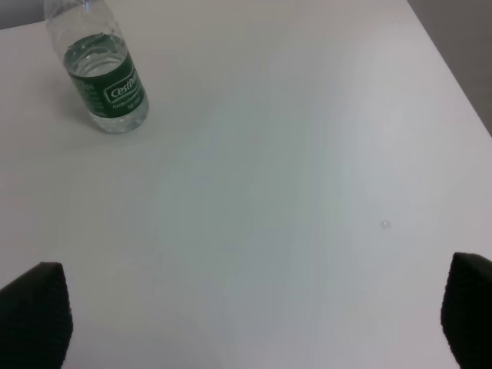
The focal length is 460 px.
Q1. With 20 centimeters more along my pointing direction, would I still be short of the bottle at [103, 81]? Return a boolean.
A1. true

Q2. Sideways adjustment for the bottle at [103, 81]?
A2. 5.1 inches to the left

